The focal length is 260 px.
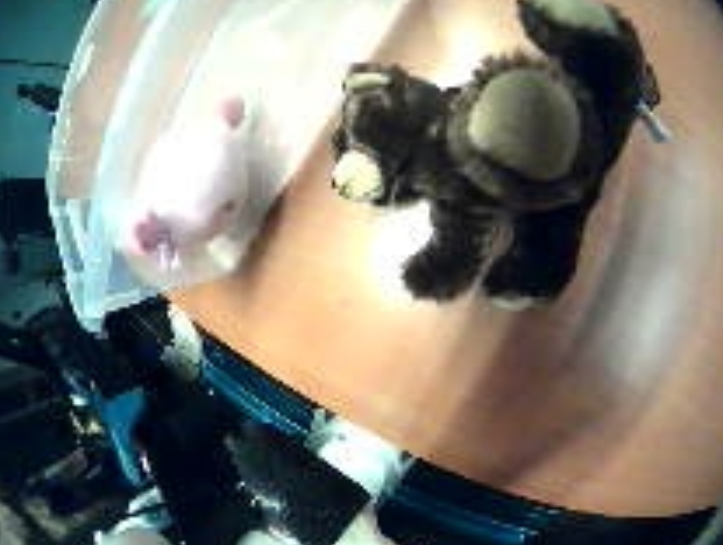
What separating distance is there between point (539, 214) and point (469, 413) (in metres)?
0.179

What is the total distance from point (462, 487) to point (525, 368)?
20.3cm

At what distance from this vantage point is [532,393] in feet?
0.643

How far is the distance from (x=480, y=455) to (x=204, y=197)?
34.3 centimetres

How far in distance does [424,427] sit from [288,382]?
162 millimetres

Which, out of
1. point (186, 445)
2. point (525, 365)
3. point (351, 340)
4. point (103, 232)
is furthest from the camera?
point (186, 445)

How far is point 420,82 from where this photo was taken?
13.6 cm

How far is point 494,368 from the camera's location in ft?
0.677

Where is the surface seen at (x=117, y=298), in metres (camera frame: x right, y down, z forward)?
(-0.179, 0.019, 0.142)

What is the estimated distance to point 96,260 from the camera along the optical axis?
0.109m

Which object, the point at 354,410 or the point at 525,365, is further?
the point at 354,410

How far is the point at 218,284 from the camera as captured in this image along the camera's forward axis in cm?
31.1

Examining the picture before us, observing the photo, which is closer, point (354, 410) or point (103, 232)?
point (103, 232)

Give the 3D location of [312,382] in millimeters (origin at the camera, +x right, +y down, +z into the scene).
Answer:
(-52, 124, 277)

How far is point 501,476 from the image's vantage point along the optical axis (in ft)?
0.697

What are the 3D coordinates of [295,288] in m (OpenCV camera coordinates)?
(-0.069, 0.016, 0.267)

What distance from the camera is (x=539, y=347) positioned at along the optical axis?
19.1cm

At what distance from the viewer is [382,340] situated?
240 millimetres

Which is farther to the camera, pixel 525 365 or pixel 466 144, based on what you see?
pixel 525 365

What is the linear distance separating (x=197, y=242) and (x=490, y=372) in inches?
10.84

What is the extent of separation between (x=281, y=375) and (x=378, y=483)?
7.48 inches

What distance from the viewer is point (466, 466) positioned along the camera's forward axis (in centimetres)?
22.5

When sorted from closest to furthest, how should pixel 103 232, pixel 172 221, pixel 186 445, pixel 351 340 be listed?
1. pixel 103 232
2. pixel 172 221
3. pixel 351 340
4. pixel 186 445
